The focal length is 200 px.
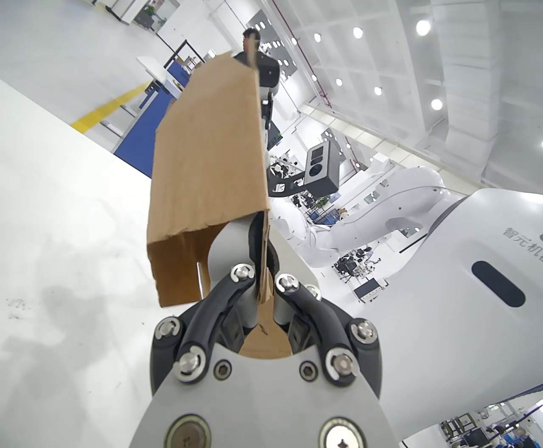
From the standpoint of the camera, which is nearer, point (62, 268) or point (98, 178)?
point (62, 268)

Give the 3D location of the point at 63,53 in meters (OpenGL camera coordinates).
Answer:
(-2.023, 1.769, -1.785)

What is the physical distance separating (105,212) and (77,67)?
274.0 cm

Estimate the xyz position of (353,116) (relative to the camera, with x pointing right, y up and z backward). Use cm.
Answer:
(290.6, 367.3, -646.3)

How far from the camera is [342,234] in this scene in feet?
1.67

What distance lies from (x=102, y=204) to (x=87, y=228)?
0.225 ft

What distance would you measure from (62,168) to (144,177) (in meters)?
0.19

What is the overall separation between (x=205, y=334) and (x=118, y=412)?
0.25 meters

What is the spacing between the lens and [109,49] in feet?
9.50

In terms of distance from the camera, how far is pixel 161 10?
15.188 feet

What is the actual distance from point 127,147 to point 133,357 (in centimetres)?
92.6

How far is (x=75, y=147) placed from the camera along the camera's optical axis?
0.39m

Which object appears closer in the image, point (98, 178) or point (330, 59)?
point (98, 178)

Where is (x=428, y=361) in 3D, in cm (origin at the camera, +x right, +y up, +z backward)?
(24.0, -19.3, -27.7)

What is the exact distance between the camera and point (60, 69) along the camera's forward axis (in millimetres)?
1607

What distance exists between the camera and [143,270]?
0.34 meters

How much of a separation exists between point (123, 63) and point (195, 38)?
11.119 ft

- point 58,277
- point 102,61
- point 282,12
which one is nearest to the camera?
point 58,277

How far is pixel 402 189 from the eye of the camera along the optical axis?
1.419 feet

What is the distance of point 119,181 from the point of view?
0.43m

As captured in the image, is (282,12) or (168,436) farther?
(282,12)

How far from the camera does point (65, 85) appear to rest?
1548mm

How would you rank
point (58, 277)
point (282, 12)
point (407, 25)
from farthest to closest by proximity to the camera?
1. point (282, 12)
2. point (407, 25)
3. point (58, 277)
